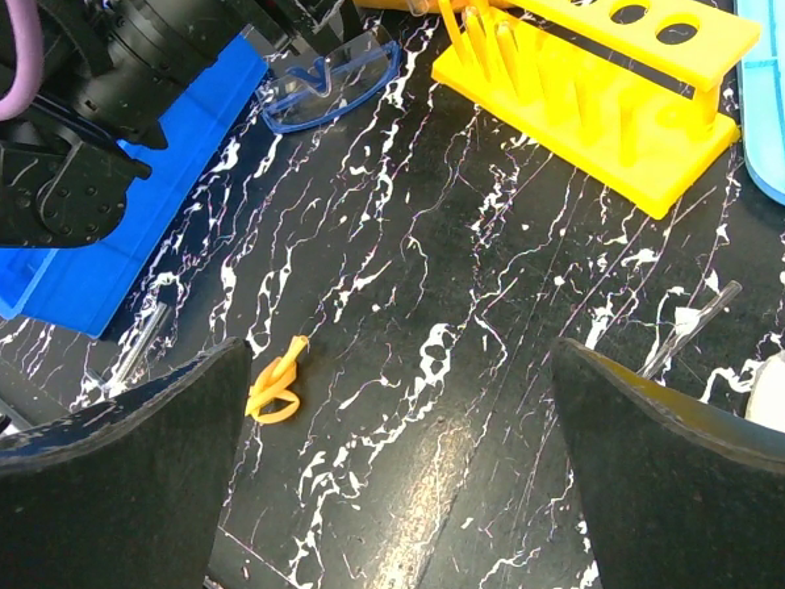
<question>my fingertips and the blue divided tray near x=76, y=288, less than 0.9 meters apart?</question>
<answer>Yes.</answer>
